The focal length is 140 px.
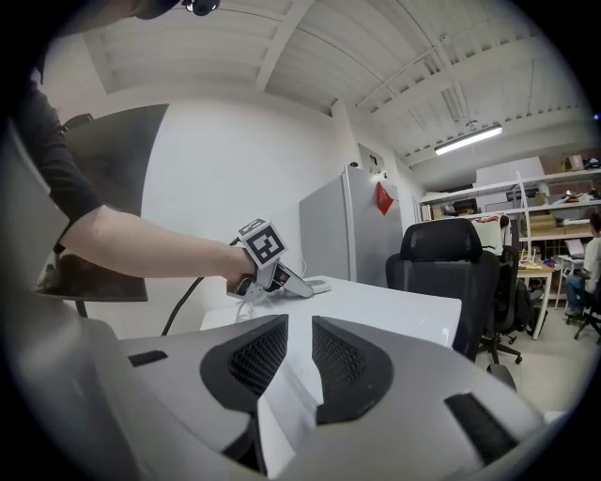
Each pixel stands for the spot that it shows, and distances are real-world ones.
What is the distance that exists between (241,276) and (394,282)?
702 mm

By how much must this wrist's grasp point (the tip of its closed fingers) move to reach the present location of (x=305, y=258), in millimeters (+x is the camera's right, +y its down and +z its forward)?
(42, 79, 965)

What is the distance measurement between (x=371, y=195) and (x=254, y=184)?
2.611ft

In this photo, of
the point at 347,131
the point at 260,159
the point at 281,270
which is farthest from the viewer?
the point at 347,131

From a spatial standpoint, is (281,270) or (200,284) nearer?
(281,270)

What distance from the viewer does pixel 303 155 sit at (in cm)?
120.0

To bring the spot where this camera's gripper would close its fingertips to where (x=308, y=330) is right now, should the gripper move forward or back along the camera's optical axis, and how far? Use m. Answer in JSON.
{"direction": "forward", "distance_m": 0.074}

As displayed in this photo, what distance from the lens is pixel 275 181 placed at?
3.484 feet

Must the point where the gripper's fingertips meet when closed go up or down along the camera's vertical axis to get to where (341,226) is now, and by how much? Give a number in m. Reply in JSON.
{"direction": "up", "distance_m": 0.127}

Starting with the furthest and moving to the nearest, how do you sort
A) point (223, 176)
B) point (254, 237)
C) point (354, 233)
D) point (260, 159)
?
point (260, 159)
point (223, 176)
point (354, 233)
point (254, 237)

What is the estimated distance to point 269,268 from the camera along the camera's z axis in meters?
0.25

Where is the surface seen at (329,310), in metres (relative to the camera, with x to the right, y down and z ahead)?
(0.051, 0.125, 0.240)

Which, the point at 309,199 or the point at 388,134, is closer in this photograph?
the point at 309,199

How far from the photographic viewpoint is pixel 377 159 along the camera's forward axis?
1424 mm

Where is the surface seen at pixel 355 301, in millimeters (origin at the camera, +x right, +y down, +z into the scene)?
(113, 124, 273)

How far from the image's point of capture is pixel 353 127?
127.6 cm

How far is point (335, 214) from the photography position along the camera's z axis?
0.74 metres

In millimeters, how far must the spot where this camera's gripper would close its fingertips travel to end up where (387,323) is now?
158

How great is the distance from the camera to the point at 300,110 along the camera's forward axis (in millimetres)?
1239

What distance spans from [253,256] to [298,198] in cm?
99.4

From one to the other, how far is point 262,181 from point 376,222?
0.84 m

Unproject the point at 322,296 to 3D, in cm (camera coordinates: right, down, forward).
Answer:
(5.1, 13.0, 32.2)

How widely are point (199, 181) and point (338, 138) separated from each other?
58.71 inches

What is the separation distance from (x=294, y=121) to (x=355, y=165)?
35.86 inches

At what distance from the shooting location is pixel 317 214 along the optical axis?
89.1 centimetres

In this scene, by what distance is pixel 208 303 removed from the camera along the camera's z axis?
0.78m

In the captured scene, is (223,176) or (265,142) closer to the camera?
(223,176)
